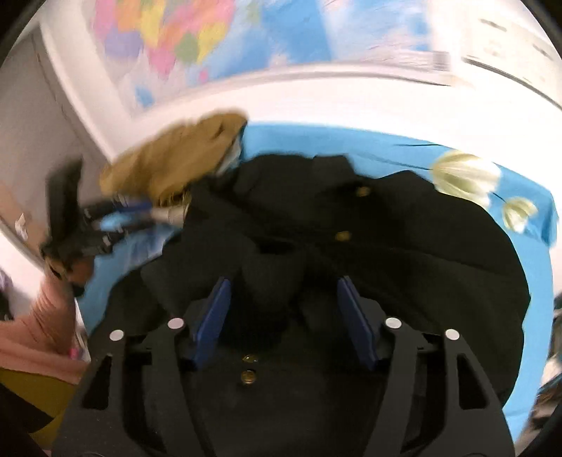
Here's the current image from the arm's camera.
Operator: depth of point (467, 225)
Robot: 0.160 m, roughly.
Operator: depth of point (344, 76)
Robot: 0.242 m, roughly.
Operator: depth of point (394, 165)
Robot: 0.273 m, roughly.
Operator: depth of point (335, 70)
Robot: 0.240 m, roughly.
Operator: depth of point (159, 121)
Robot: 0.548 m, roughly.
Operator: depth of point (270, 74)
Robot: 0.293 m, roughly.
